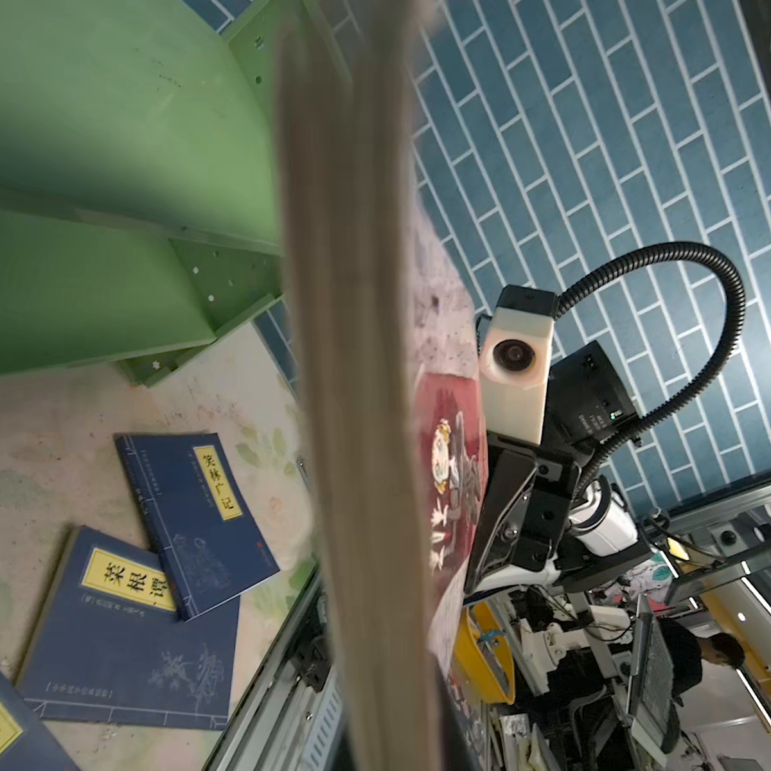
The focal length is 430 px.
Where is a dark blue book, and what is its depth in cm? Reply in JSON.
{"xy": [205, 534], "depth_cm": 47.5}
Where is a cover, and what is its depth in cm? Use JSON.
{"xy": [120, 662], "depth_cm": 35.9}
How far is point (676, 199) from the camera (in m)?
0.654
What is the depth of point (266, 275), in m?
0.437
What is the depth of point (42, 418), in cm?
39.5
